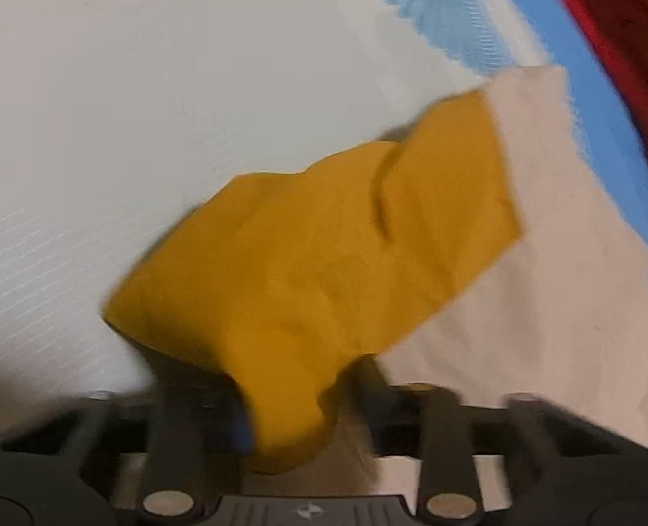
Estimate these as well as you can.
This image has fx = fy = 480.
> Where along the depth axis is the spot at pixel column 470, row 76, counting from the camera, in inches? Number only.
14.0
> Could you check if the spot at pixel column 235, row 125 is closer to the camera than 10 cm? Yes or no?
no
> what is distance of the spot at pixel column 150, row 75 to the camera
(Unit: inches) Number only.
7.4
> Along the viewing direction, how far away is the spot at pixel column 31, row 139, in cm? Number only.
15.1
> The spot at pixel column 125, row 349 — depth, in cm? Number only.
15.7
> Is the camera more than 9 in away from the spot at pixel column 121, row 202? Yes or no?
no
